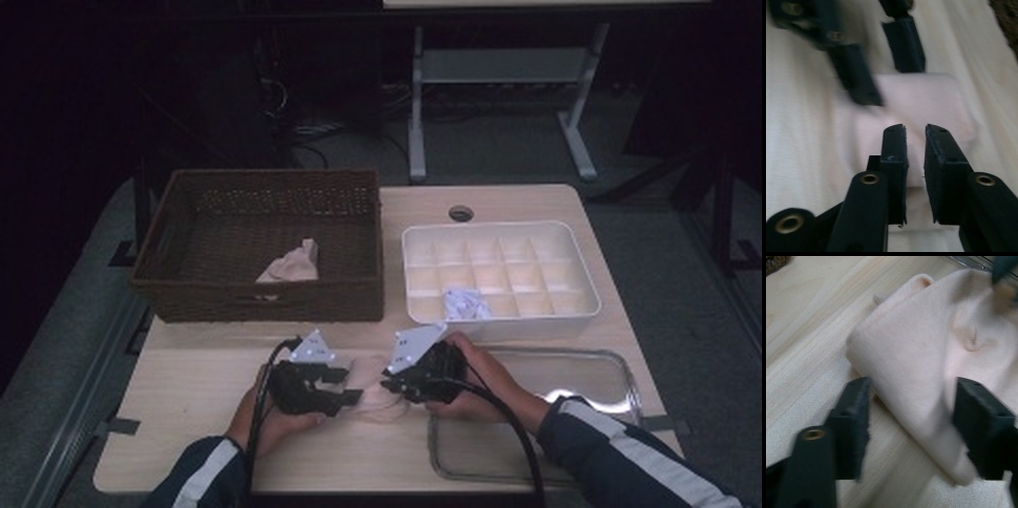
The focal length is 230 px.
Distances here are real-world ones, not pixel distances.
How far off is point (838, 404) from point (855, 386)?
0.013 metres

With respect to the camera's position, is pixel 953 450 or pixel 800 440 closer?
pixel 800 440

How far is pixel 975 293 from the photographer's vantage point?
126mm

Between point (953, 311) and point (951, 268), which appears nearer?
point (953, 311)

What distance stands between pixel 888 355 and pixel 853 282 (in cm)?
8.4

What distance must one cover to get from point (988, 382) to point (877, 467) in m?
0.065

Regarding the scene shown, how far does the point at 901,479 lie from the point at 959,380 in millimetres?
52

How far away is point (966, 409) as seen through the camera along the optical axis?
8.2cm

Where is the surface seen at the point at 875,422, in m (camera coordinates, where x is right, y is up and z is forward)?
(-0.008, -0.020, 0.112)

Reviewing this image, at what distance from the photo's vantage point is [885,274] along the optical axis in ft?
0.516

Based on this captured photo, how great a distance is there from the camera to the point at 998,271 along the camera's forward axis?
0.094 m

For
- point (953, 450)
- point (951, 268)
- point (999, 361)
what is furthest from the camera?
point (951, 268)

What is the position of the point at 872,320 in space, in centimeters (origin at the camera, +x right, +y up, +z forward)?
(-0.8, 2.5, 9.2)

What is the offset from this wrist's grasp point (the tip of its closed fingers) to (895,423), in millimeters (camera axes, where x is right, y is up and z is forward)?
(-8, -13, 0)

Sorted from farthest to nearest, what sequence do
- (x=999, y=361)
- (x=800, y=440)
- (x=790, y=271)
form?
(x=790, y=271), (x=999, y=361), (x=800, y=440)

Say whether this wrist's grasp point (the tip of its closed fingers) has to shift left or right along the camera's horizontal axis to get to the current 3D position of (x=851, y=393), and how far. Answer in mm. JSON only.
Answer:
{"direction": "left", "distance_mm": 24}

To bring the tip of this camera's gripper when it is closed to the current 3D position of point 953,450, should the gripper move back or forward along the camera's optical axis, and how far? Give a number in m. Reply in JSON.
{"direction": "back", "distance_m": 0.023}

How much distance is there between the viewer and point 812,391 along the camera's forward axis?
11.5 cm

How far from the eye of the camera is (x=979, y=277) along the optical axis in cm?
12.3

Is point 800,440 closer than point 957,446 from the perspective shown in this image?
Yes

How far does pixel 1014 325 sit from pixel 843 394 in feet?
0.344

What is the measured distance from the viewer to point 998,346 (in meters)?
0.115

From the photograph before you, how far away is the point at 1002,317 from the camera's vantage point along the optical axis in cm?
12.9

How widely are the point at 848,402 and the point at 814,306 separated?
0.089 m

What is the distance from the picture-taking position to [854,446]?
2.67 inches

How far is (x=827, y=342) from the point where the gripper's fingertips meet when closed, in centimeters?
5.6

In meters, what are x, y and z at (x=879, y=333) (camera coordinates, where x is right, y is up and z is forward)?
(-0.005, 0.019, 0.091)
